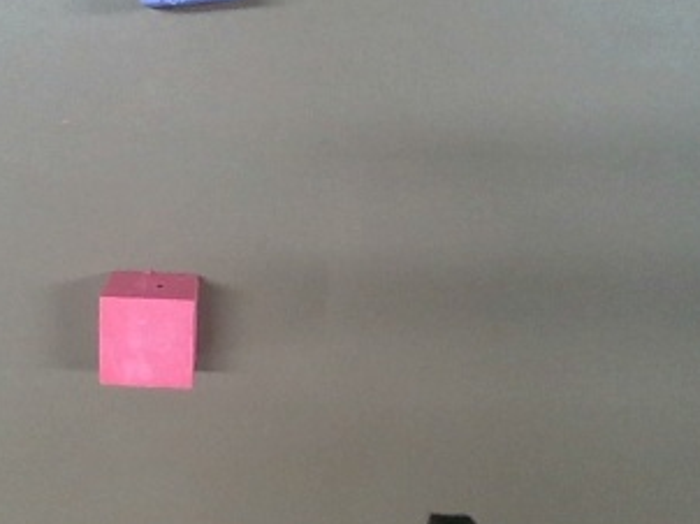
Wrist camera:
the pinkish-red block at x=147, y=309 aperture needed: 2.4 inches.
